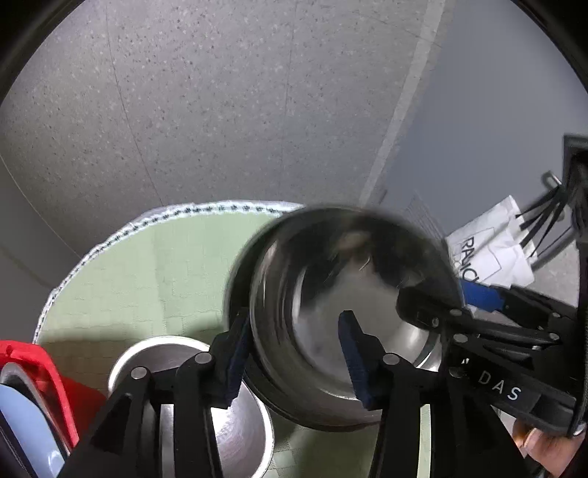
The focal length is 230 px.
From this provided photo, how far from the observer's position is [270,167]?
89.4 cm

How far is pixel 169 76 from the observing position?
427 millimetres

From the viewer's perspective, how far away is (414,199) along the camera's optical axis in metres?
1.03

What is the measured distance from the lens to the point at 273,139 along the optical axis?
0.78 meters

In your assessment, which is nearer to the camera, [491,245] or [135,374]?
[135,374]

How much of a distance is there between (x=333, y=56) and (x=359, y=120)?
0.31 metres

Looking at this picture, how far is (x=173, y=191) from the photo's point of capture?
809 millimetres

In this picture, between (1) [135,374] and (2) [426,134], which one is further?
(2) [426,134]

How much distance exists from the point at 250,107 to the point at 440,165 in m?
0.80

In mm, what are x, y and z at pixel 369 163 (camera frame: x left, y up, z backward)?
(-368, 454, -1046)

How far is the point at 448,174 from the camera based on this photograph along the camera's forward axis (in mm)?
781

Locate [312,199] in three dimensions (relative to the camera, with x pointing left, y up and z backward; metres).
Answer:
(-0.094, 0.287, -1.174)

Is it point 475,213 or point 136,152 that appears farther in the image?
point 475,213

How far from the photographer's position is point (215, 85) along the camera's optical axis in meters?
0.52

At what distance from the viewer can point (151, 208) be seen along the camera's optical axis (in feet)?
2.72

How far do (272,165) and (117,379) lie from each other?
89.0cm

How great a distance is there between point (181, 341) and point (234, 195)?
2.890 ft
